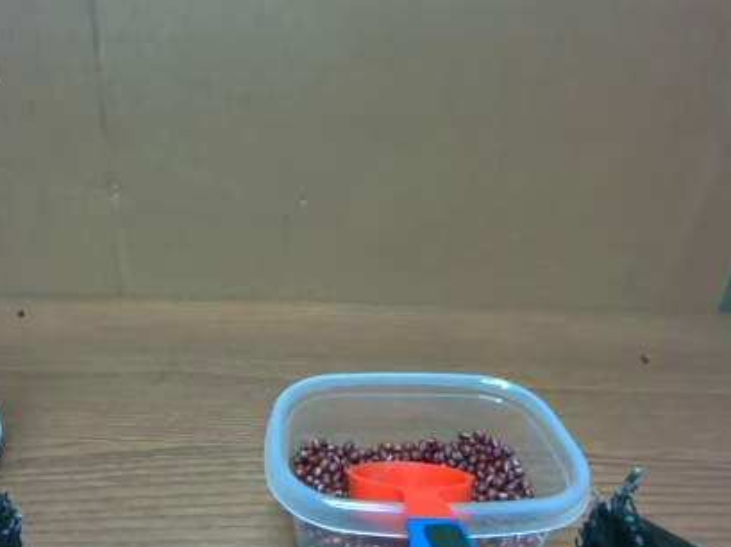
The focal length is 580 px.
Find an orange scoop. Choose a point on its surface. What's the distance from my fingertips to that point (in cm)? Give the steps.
Where the fingertips would meet: pixel (301, 532), depth ≈ 9.5 cm
Orange scoop: pixel (376, 481), depth ≈ 28.7 cm
Ahead = object depth - fingertip depth = 28.7 - 9.5 = 19.2 cm
Right of the fingertips ≈ 3.7 cm
Down from the fingertips ≈ 4.6 cm
Total distance = √(ahead² + right² + down²) = √(19.2² + 3.7² + 4.6²) = 20.1 cm
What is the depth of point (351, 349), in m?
0.536
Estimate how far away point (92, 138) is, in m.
0.555
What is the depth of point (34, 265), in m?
0.613
